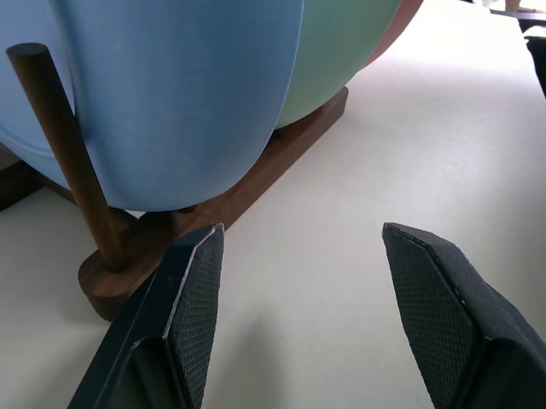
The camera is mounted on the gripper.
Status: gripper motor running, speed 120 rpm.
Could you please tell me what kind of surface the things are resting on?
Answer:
A smooth, pale, flat surface.
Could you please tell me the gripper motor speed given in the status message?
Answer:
120 rpm.
Along the viewing direction, how far away is the spot at (281, 142), in inches? Format: JSON
Answer:
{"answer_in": 7.7}
How far away does the spot at (212, 86) sit from the point where this was shot, in inches? Format: JSON
Answer:
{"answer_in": 3.2}
Could you check which is nearer to the camera, the spot at (333, 378) or the blue plate at (188, 93)? Format: JSON
Answer:
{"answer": "blue plate at (188, 93)"}
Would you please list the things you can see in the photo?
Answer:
I can see a dark wooden rack, blue, green and pinkish dishes, and two black gripper fingers on a pale surface.
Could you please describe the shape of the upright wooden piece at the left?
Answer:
It is a thin, straight, round rod.
Which one's nearer, the spot at (426, 252) or the spot at (326, 337)? Format: JSON
Answer:
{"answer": "spot at (426, 252)"}
